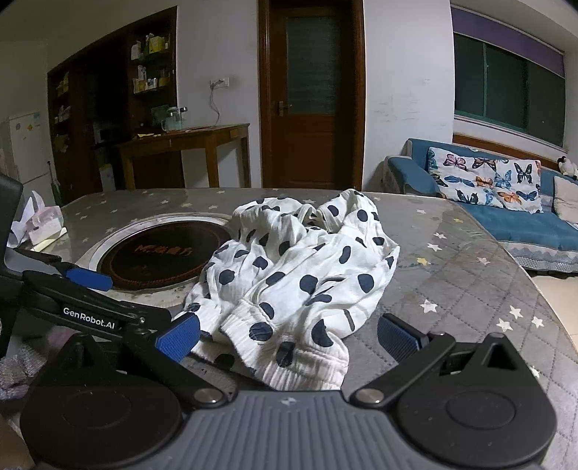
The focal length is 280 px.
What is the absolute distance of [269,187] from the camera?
7.949 ft

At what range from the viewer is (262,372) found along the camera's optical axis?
17.8cm

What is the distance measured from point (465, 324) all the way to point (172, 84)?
2.71 metres

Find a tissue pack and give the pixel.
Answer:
[44, 226]

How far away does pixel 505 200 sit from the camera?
5.219 ft

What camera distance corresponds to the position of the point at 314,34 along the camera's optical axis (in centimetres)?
195.8

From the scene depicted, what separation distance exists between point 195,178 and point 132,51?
1.61 metres

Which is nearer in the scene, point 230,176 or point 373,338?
point 373,338

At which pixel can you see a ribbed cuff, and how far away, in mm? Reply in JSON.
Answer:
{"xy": [303, 366], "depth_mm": 167}

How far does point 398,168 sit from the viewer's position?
1.56m

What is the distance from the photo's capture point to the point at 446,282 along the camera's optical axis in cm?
30.8

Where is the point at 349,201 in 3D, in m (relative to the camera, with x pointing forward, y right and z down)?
(0.449, 0.100, -0.057)

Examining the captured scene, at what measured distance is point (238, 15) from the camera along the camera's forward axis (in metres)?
1.77

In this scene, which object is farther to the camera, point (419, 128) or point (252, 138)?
point (252, 138)

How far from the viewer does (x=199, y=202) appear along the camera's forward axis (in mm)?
602

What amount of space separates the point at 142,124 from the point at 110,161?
1.32 m

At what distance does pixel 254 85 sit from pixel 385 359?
2319 mm

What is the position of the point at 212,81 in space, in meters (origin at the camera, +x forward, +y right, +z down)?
(2.076, -0.660, -1.353)

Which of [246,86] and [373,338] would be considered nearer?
[373,338]
